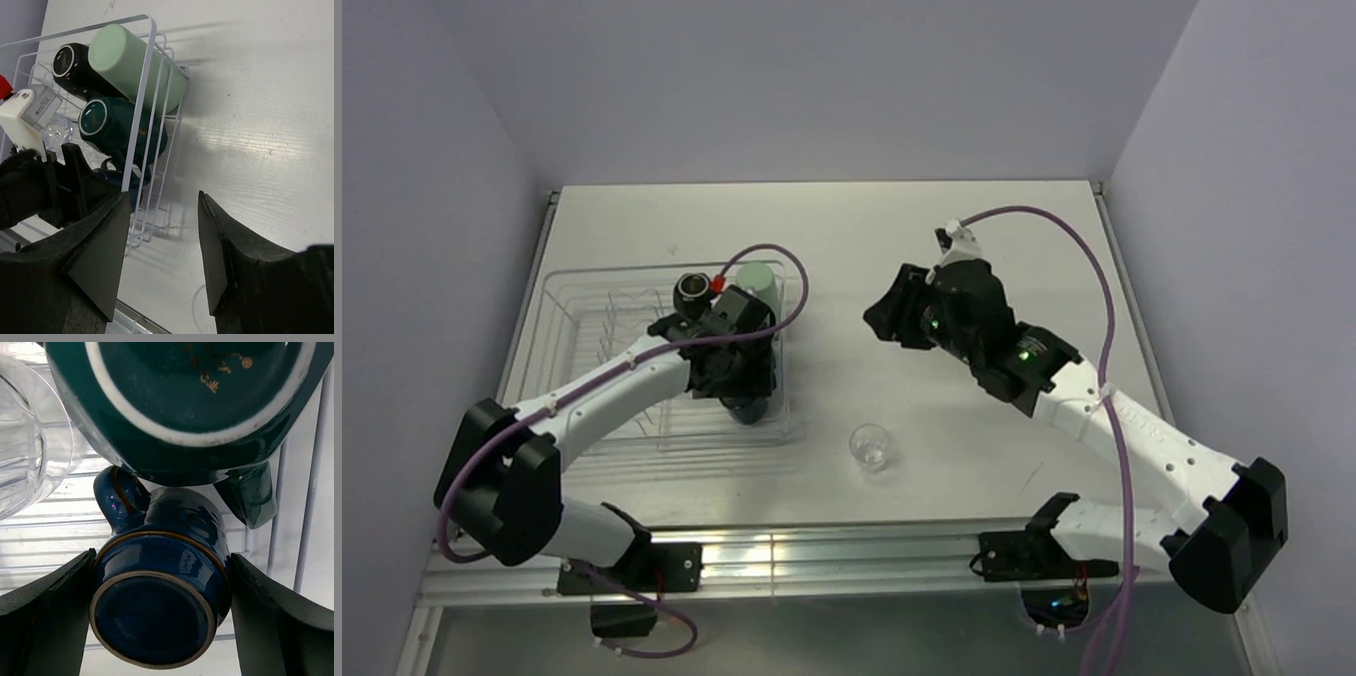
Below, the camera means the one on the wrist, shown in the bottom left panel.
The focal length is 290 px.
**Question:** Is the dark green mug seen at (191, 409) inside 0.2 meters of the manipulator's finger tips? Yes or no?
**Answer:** yes

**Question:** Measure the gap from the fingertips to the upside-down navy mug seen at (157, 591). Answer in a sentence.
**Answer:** Distance from the claw tips to the upside-down navy mug seen at (157, 591) is estimated at 0.046 meters.

